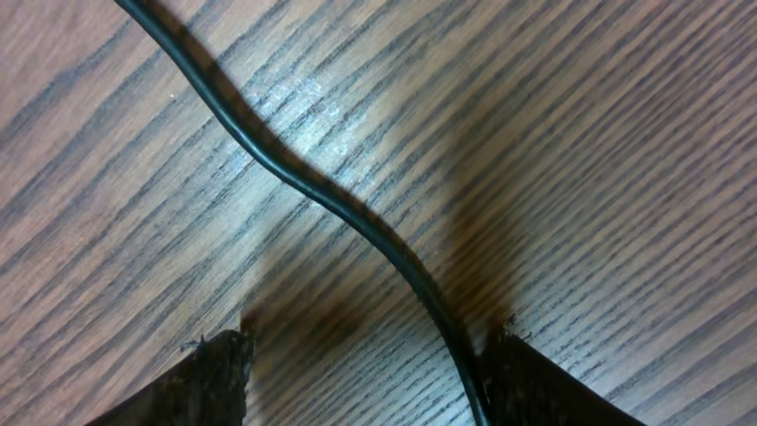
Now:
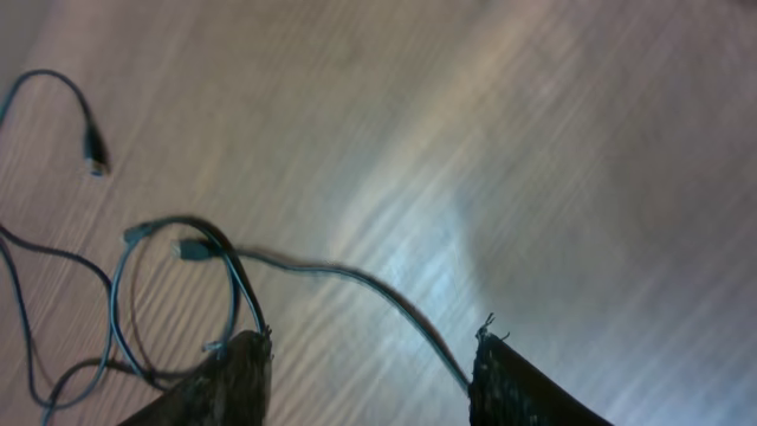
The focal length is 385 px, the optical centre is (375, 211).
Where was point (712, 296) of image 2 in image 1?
[726, 403]
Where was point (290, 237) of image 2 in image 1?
out of view
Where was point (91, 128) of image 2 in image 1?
out of view
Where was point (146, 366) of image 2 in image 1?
out of view
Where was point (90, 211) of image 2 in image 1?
out of view
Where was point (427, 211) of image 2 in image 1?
[178, 116]
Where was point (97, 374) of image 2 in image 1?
out of view
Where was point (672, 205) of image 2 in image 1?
[726, 212]
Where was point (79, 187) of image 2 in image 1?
out of view
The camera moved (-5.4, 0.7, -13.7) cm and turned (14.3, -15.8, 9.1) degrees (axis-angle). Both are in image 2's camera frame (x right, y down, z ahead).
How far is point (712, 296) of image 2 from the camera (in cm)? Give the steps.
Same point in image 1: (726, 403)
Lens distortion: small
Corrected for the turn = (726, 403) rotated by (-14.3, 15.8, -9.1) degrees = (1191, 565)
Parallax in x = 1191 - 712 = 479 px
Pixels from centre = 1191 - 375 = 816 px
Depth = (focal length · move right - pixels from centre · move ahead) / parallax = (385 · (-5.4) - 816 · (-13.7)) / 479 = (-2079 - (-11179.2)) / 479 = 9100.2 / 479 = 19.0 cm
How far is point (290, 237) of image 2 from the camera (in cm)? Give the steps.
Same point in image 1: out of view, so can't triangulate
Depth ≈ 27.3 cm
